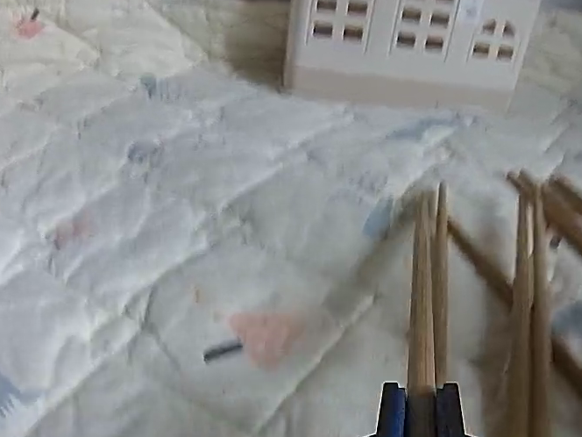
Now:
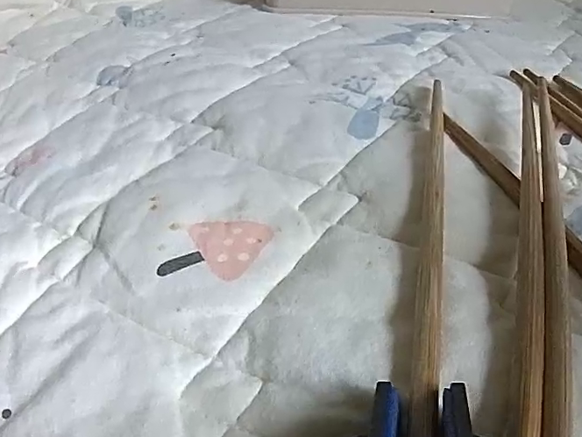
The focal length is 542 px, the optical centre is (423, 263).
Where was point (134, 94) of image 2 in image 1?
[166, 175]
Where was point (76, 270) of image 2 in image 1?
[127, 348]
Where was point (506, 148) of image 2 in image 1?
[502, 253]
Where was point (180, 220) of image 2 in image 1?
[222, 311]
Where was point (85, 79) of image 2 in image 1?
[117, 152]
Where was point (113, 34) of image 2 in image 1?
[140, 105]
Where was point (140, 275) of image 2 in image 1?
[188, 359]
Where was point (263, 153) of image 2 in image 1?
[290, 249]
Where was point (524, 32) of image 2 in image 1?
[522, 127]
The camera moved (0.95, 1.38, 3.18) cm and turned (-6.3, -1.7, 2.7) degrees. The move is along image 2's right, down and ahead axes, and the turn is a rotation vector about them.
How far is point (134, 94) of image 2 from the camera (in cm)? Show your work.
Same point in image 1: (166, 175)
Lens distortion: too large to triangulate
Depth by eye ≈ 22.7 cm
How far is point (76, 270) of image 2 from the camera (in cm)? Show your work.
Same point in image 1: (127, 348)
Lens distortion: too large to triangulate
Depth by eye ≈ 14.2 cm
